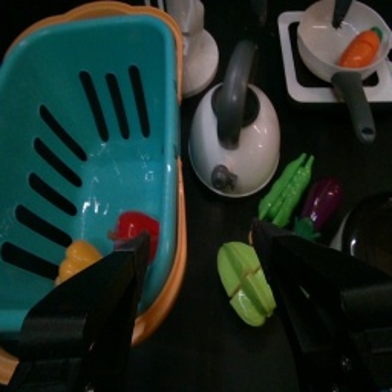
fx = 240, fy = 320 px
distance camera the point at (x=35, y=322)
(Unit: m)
About 0.070 metres
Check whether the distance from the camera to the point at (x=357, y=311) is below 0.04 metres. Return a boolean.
False
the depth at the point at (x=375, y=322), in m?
About 0.072 metres
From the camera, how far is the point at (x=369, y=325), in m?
About 0.072 metres
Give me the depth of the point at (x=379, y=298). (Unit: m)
About 0.072 metres
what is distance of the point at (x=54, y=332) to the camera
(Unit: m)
About 0.069 metres
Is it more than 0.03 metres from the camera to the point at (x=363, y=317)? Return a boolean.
True
